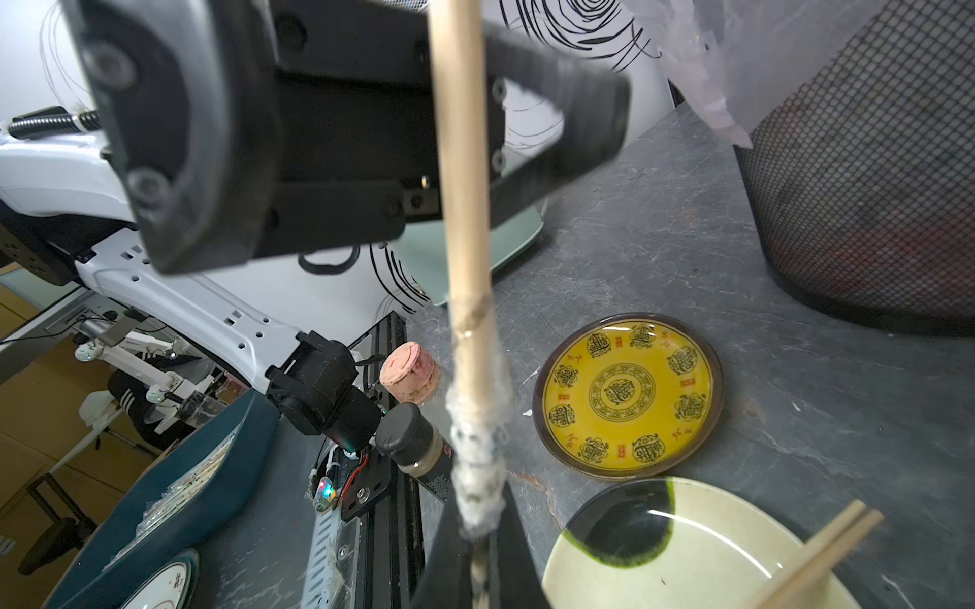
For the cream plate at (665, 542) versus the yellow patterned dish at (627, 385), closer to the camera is the cream plate.
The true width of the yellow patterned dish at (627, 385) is 146 millimetres.
